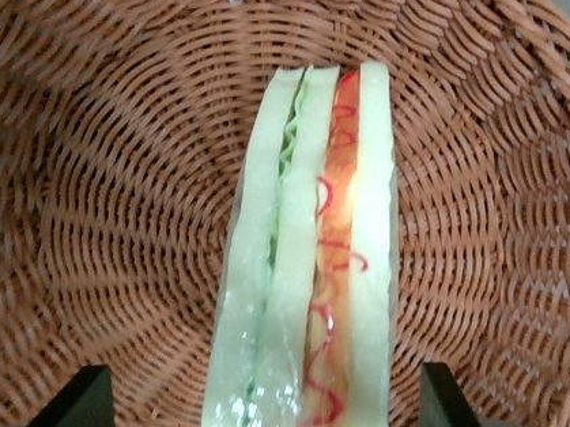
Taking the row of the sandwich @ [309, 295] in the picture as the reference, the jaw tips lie below it.
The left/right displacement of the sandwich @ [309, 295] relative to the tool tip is 0.003 metres right.
